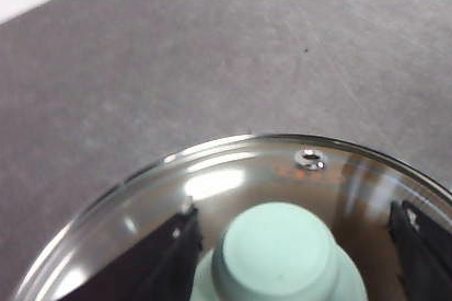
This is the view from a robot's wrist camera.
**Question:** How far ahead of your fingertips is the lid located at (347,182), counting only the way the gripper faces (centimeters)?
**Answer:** 6.4

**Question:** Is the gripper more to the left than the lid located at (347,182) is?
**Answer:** yes

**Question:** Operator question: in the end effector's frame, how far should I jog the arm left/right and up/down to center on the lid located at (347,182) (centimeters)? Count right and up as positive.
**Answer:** [1.8, -2.6]

